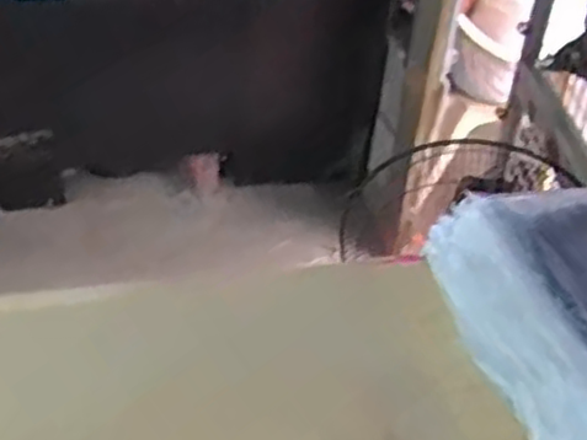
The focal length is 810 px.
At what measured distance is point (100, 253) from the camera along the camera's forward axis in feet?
8.689

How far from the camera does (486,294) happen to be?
933 millimetres

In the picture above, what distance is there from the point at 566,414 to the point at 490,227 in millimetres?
238

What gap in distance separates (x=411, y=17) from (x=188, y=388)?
1998 mm

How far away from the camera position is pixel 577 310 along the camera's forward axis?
794 mm

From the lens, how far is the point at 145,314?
2.630ft

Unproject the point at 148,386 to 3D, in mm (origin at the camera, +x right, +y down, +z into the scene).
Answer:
(-141, 163, 787)

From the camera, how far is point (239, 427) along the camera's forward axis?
29.45 inches

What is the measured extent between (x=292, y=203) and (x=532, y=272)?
6.806ft

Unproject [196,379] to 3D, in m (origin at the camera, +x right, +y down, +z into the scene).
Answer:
(-0.093, 0.154, 0.774)

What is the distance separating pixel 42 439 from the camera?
782 millimetres

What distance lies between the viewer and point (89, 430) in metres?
0.784

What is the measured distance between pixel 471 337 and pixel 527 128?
5.112 feet

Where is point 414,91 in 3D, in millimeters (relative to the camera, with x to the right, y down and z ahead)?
(406, -426, 2749)

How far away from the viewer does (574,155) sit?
6.829ft

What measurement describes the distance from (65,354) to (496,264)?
0.467 m

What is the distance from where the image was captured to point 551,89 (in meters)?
2.136
